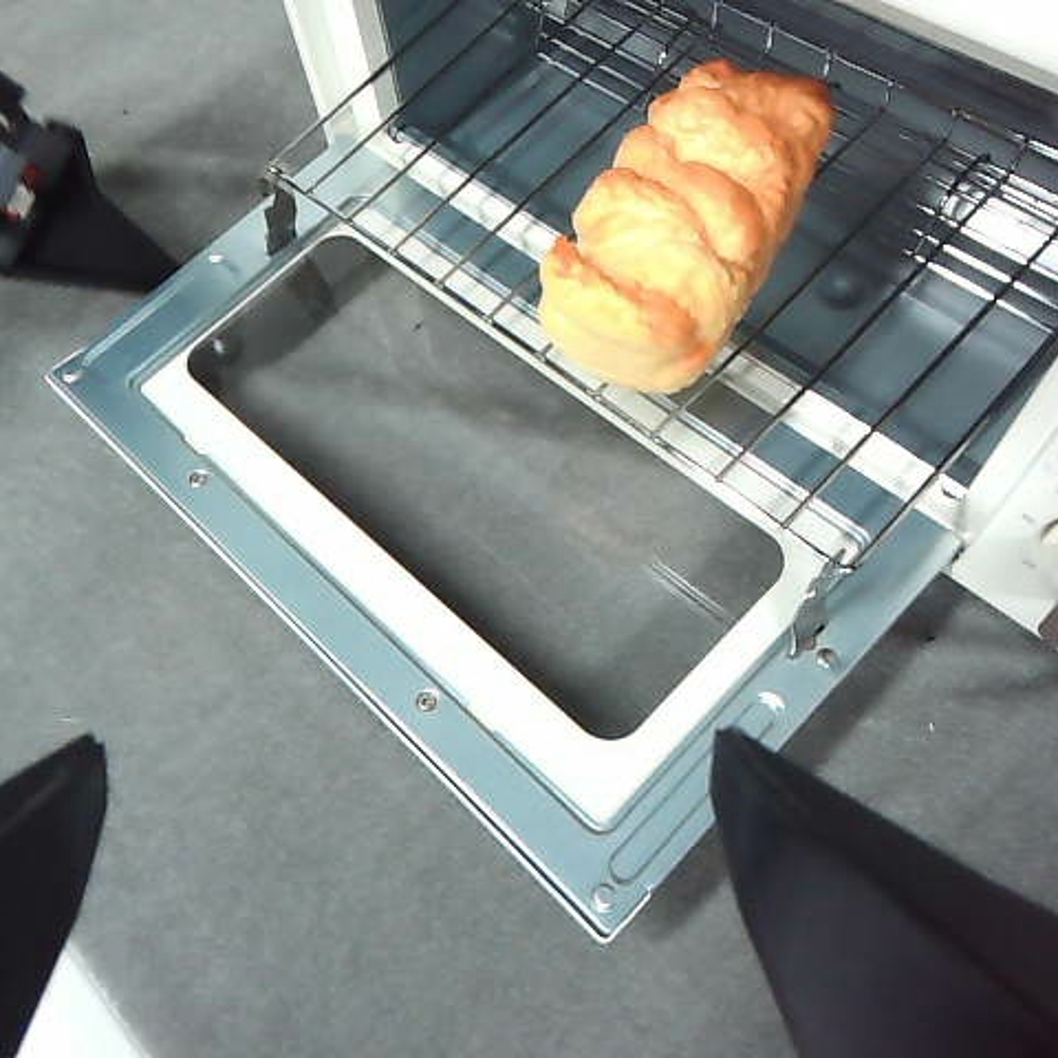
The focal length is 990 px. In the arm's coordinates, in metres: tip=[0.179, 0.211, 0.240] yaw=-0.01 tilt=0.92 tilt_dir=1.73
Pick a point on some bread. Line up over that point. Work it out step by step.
Bread: at (684, 225)
Spot straight below the gripper: (550, 977)
Gap right in the picture ≈ 0.058 m
Gap up in the picture ≈ 0.175 m
Picture right, in the arm's axes = (cos(yaw), sin(yaw)) = (cos(-0.01), sin(-0.01)) = (1.000, -0.010)
Picture up, in the arm's axes = (-sin(yaw), cos(yaw)) = (0.010, 1.000)
Move = gap right × picture right + gap up × picture up = 0.058 × (1.000, -0.010) + 0.175 × (0.010, 1.000) = (0.060, 0.174) m
New position = tip + move = (0.179, 0.211) + (0.060, 0.174) = (0.239, 0.385) m
Length of the move = √(0.060² + 0.174²) = 0.184 m
Lined up before the move (within 0.02 m)? 0.184 ≥ 0.02, so no
